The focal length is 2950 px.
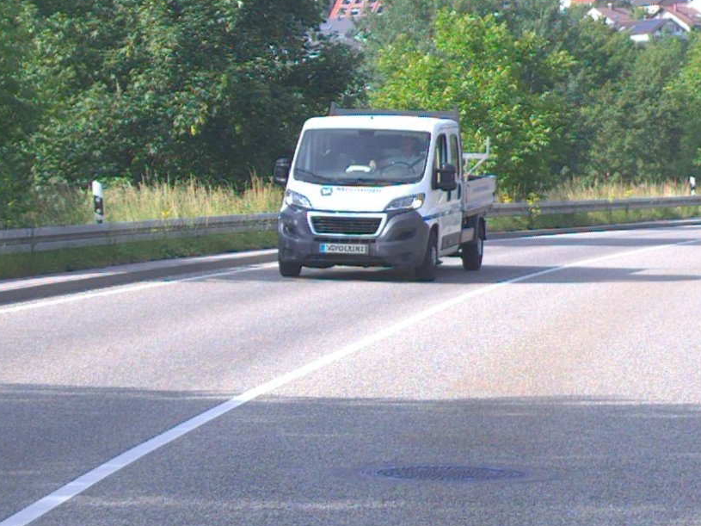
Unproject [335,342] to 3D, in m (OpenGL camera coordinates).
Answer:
(-0.13, -0.69, -25.93)

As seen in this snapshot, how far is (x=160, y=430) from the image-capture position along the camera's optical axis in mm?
17073

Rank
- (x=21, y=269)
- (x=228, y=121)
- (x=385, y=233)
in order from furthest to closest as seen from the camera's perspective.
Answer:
(x=228, y=121)
(x=385, y=233)
(x=21, y=269)

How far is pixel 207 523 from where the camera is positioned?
12.7 meters

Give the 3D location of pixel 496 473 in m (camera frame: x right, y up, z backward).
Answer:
(0.74, -1.06, -14.88)

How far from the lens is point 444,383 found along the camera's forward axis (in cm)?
2104

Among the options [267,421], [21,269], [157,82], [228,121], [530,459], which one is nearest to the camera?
[530,459]

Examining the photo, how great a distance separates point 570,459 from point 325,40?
43.4 meters

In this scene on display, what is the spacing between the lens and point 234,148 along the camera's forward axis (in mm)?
54662

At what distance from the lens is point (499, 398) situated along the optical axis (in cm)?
1972

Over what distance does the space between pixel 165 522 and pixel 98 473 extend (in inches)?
79.4

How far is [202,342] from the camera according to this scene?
25149 mm

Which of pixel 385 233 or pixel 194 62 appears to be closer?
pixel 385 233

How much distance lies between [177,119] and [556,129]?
788 inches

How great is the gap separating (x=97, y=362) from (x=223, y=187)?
86.3 feet

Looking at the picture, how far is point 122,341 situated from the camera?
24.8 meters

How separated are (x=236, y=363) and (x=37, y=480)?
8845 mm

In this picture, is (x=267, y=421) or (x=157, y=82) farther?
(x=157, y=82)

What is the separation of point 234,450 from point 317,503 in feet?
7.81

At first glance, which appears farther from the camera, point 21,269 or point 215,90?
point 215,90

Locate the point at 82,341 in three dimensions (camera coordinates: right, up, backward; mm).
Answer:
(-2233, -646, -24746)

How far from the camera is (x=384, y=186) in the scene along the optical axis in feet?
129

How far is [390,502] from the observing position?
13.7 m
